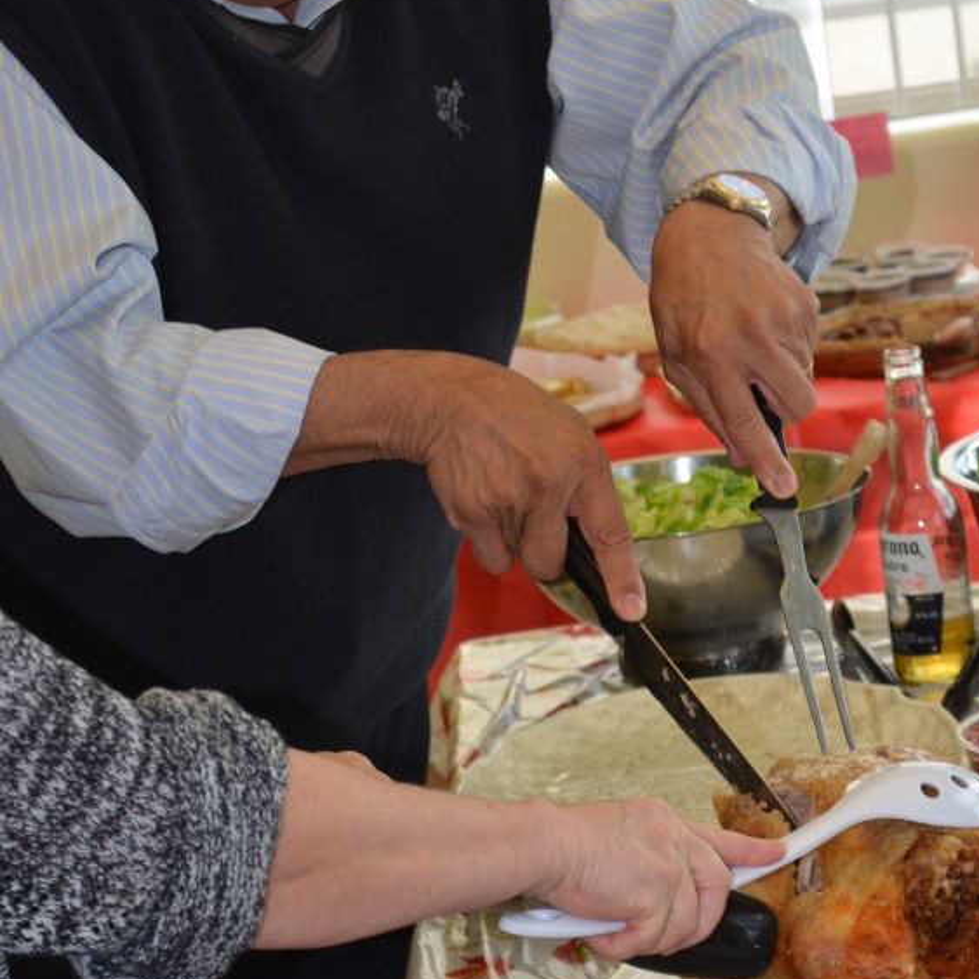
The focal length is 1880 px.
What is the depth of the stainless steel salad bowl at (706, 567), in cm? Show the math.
Edge pixels: (542, 590), (867, 477)
Actual size ≈ 34.5 cm
Size in pixels = √((867 - 542)² + (590 - 477)²) = 344 px
Depth = focal length · actual size / size in pixels = 1880 · 34.5 / 344 = 188.5 cm
